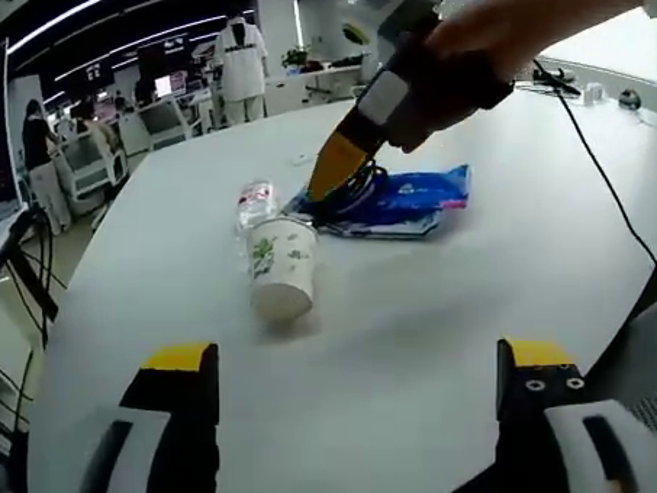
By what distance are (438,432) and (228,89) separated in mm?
2873

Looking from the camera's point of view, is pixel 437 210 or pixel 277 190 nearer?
pixel 437 210

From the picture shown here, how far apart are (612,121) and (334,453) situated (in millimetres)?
1255

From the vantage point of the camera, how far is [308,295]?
0.251m

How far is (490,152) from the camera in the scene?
1.696 feet

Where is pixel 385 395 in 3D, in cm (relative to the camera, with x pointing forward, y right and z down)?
(20.0, 3.8, 10.8)

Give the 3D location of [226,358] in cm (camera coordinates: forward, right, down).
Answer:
(24.5, -8.9, 9.9)

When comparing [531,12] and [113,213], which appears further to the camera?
[113,213]

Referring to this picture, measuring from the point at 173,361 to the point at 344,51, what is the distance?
6014mm

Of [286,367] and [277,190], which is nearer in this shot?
[286,367]

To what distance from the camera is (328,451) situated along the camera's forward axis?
0.171 metres

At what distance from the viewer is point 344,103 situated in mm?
1083

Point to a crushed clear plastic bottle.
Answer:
(255, 208)

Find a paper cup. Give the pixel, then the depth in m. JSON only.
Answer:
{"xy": [280, 271], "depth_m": 0.248}

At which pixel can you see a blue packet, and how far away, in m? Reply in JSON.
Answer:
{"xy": [414, 196], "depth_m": 0.369}

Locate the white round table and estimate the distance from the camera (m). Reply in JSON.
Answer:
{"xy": [464, 300], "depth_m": 0.254}

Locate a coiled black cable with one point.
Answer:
[356,190]

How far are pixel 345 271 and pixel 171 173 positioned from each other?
0.608m

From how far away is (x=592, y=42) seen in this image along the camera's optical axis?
1252 mm

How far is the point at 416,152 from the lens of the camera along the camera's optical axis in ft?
1.823

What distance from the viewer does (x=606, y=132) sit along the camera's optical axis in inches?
22.36

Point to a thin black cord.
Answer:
(602,173)

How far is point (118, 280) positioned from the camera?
14.07 inches
